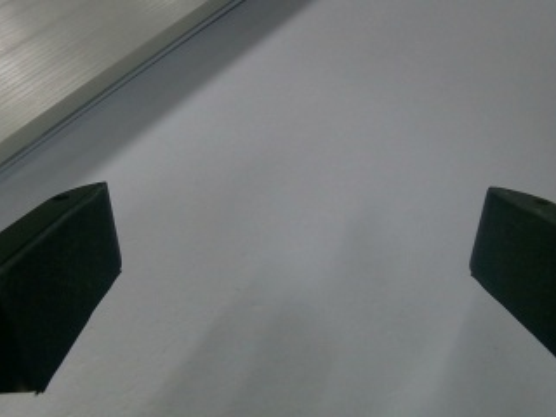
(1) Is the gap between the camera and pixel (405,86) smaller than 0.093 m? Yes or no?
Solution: No.
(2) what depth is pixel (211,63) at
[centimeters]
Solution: Maybe 22.6 cm.
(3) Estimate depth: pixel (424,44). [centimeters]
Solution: I'd say 22.8 cm.
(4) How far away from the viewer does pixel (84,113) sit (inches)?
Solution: Maybe 8.1 in.
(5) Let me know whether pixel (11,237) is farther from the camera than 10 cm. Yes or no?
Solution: No.
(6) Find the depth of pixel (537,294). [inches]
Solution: It's 2.9 in away.
